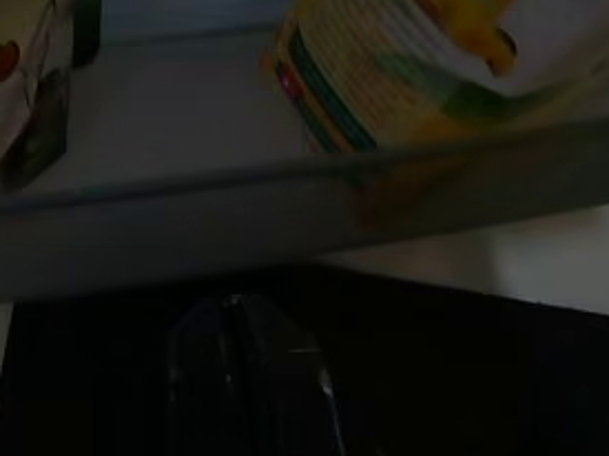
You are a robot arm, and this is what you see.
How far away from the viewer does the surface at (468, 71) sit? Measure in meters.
0.212 metres.
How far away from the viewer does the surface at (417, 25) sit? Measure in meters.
0.212 metres.
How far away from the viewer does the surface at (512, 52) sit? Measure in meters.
0.199 metres.
